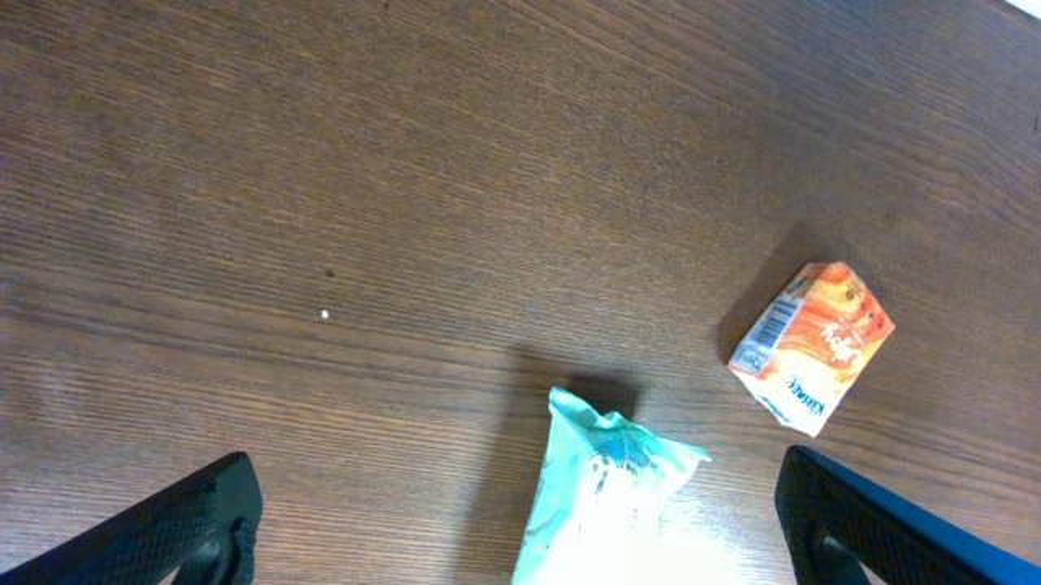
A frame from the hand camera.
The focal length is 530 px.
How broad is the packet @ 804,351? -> 5.6 centimeters
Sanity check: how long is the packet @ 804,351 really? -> 8.0 centimeters
